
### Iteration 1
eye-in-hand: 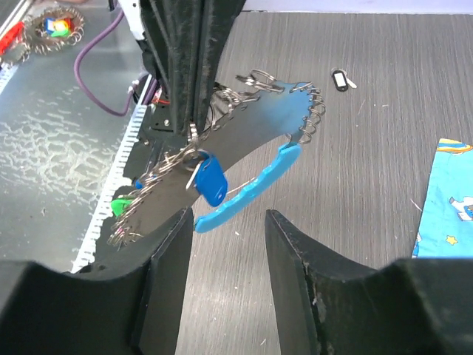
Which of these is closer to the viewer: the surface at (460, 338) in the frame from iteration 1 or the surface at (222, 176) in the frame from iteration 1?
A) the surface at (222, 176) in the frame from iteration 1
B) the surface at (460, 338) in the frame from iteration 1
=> B

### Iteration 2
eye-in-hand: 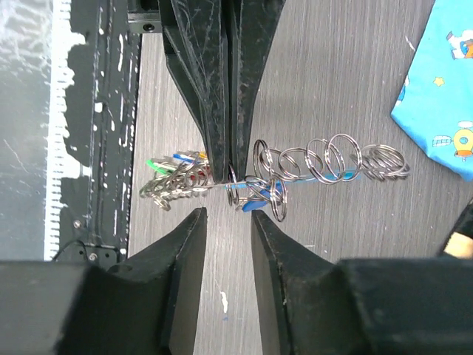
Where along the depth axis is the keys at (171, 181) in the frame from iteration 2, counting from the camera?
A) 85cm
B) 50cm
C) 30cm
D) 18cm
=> D
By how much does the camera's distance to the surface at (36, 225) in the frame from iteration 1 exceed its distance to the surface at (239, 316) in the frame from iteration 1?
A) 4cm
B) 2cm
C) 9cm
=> C
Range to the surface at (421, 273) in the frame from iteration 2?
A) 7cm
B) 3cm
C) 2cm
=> B
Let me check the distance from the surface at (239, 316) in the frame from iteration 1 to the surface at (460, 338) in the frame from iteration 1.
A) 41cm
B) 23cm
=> A
